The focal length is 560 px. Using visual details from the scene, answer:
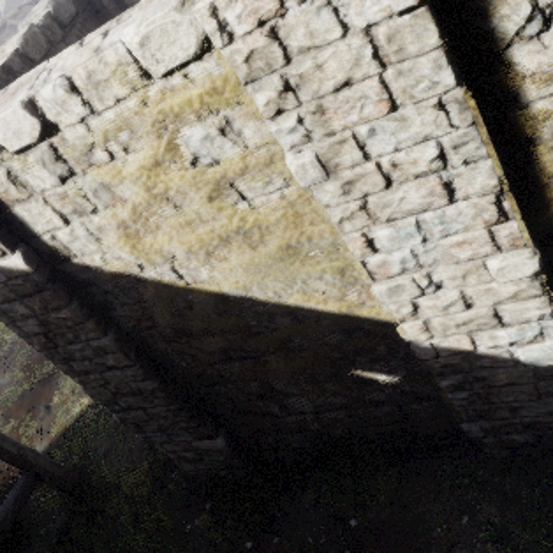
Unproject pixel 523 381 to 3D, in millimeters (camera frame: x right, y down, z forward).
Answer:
(2424, 1021, 6454)

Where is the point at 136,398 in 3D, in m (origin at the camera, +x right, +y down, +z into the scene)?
(-2.06, 1.74, 8.07)

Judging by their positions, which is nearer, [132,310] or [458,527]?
[132,310]

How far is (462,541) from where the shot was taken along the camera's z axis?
294 inches

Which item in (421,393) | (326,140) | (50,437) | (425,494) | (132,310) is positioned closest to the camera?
(326,140)

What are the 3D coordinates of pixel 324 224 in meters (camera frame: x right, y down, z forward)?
(0.41, -0.50, 5.40)

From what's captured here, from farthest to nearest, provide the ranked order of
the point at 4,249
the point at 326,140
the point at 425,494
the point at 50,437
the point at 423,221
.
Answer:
1. the point at 50,437
2. the point at 425,494
3. the point at 4,249
4. the point at 423,221
5. the point at 326,140

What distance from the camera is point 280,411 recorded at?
8.32m

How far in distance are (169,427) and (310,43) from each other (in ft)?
21.2

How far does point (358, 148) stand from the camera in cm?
437

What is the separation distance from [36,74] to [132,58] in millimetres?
1331

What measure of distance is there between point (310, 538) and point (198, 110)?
6601mm

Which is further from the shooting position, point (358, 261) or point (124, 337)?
point (124, 337)

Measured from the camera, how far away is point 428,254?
5.17m

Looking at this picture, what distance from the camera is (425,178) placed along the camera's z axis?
4549mm

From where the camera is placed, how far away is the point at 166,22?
3.96 m

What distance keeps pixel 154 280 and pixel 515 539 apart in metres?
4.91

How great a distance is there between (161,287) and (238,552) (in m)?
5.10

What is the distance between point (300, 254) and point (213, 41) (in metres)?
2.50

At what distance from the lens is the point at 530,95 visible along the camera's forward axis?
4.33 metres

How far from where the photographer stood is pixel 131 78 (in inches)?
171

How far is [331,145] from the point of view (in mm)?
4362

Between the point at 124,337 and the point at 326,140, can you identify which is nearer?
the point at 326,140
